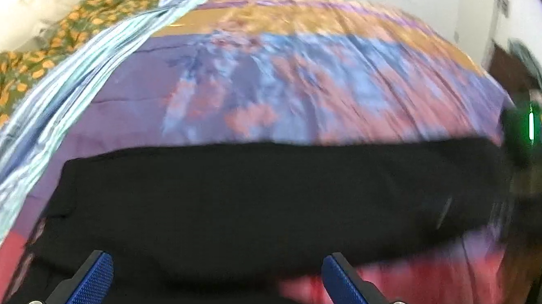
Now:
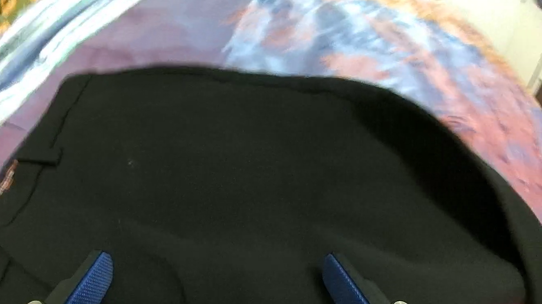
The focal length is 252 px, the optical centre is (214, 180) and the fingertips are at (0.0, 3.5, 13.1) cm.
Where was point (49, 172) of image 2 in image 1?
[67, 222]
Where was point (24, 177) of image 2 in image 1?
[52, 228]
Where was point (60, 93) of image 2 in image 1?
[63, 172]
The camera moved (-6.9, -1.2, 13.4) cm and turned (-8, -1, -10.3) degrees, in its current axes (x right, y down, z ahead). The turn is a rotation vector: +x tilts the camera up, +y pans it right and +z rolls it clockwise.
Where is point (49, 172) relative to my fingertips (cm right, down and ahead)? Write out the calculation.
Same point in image 1: (67, 222)
Lens distortion: too large to triangulate
Estimated depth: about 14.5 cm
Right of the camera: about -11.3 cm
Down from the camera: about -0.6 cm
From the fingertips = (right, down, depth) - fingertips = (-11.3, -0.6, 14.5) - (0.0, 3.5, 13.1) = (-11.3, -4.1, 1.4) cm
If I closed now, would that point be between the fingertips? no
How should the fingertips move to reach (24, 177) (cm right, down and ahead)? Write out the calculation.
Same point in image 1: (52, 228)
Lens distortion: too large to triangulate
Estimated depth: about 14.4 cm
Right of the camera: about -13.8 cm
Down from the camera: about -0.3 cm
From the fingertips = (right, down, depth) - fingertips = (-13.8, -0.3, 14.4) - (0.0, 3.5, 13.1) = (-13.8, -3.8, 1.3) cm
If I closed now, would that point be between the fingertips? no
